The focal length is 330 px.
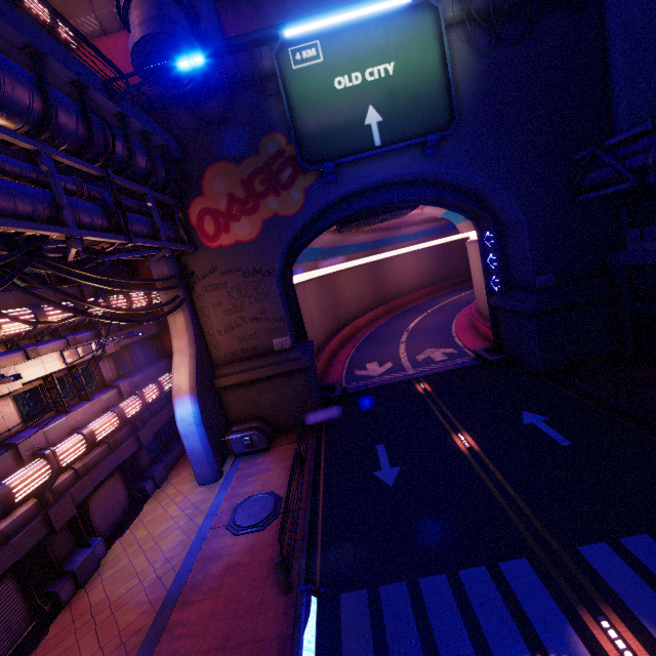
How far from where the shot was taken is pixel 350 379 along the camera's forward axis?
24719mm

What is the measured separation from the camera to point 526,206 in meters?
16.6

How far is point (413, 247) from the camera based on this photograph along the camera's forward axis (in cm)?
5281

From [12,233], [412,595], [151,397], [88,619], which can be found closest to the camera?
[12,233]

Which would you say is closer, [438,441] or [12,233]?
[12,233]

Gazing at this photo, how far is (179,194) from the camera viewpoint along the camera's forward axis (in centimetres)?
1620

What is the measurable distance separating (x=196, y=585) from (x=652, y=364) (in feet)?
70.4

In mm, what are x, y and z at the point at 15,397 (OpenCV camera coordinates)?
(-10571, 2343, 11109)

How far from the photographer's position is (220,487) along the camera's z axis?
48.2 ft

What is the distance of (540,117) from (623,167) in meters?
4.75

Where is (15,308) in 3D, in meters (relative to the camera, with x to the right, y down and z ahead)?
(-10.50, -0.67, 11.04)

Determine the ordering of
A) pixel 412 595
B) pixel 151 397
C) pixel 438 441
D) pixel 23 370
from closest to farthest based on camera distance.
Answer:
1. pixel 412 595
2. pixel 23 370
3. pixel 438 441
4. pixel 151 397

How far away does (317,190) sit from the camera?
16.5 metres

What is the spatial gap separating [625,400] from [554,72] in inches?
603

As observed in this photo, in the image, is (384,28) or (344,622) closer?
(344,622)

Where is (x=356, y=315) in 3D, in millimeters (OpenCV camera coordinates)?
(3569, -1622, 41531)

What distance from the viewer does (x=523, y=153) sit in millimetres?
16141

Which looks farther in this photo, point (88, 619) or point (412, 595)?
point (88, 619)

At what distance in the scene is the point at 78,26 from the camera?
1667cm

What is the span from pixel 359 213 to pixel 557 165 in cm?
1057

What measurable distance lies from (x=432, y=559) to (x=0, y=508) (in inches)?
463

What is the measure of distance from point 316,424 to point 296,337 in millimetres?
5182

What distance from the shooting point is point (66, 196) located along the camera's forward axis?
953 cm
